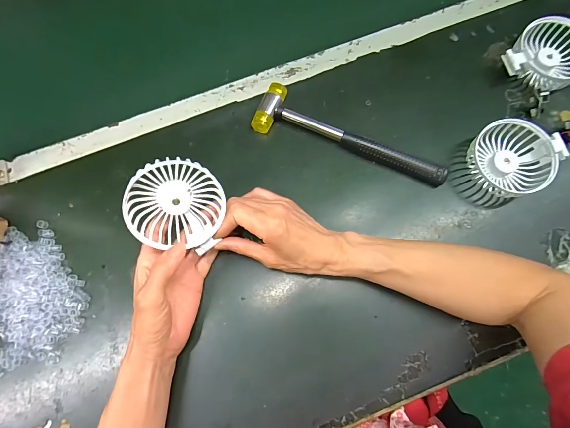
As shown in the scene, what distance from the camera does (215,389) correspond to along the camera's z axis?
33.4 centimetres

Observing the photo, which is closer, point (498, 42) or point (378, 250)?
point (378, 250)

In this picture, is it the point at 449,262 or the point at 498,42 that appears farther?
the point at 498,42

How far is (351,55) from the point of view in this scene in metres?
0.446

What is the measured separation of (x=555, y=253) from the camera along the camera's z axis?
0.362m

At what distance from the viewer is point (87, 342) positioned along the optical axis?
0.345 metres

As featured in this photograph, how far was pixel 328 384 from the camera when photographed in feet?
1.083

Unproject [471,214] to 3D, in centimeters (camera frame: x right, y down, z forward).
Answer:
(22.1, 0.0, 37.2)

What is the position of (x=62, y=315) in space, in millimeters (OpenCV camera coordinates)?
(-246, 113, 346)

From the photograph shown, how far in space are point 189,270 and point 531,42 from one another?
0.513 meters

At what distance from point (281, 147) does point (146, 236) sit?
0.642 feet

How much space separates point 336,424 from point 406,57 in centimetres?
45.5

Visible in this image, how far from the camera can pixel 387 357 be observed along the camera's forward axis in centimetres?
33.6

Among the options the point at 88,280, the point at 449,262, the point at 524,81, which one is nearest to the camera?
the point at 449,262

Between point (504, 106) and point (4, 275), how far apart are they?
0.642 meters

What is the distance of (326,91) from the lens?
1.375 feet

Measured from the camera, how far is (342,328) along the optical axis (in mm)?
343

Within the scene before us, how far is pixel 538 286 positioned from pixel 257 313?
27.5cm

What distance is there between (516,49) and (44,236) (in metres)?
0.624

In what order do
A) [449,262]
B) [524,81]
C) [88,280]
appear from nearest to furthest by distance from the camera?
[449,262], [88,280], [524,81]

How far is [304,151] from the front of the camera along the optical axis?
1.320 feet

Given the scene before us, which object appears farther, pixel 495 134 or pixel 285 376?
pixel 495 134

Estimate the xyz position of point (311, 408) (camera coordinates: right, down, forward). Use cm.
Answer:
(2.8, 20.4, 32.5)
